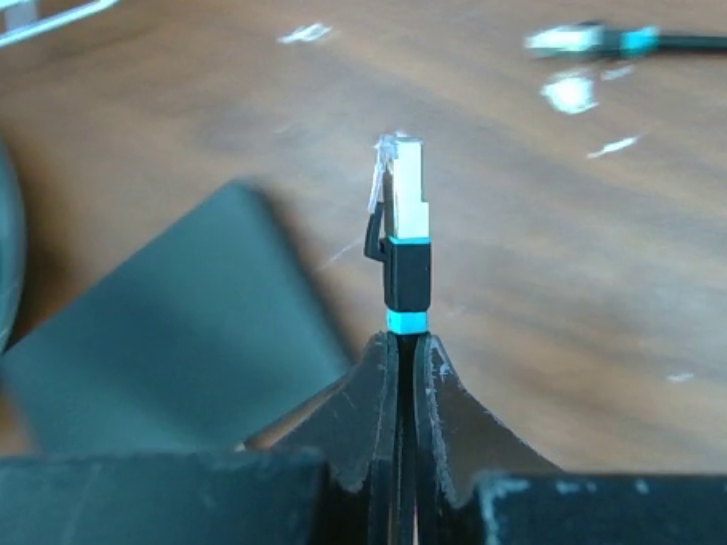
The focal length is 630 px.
Between point (614,58) and point (362,415), the greater distance from the camera belongs to point (614,58).
Point (620,34) has a depth from the camera of 23.9 cm.
Measured point to point, point (362,415) and point (614,58) are 21.1 cm apart.
The depth of point (507,158) is 25.9 cm.
In camera coordinates, point (463,316) has a depth of 26.1 cm.
Point (585,338) is at a depth of 24.2 cm.
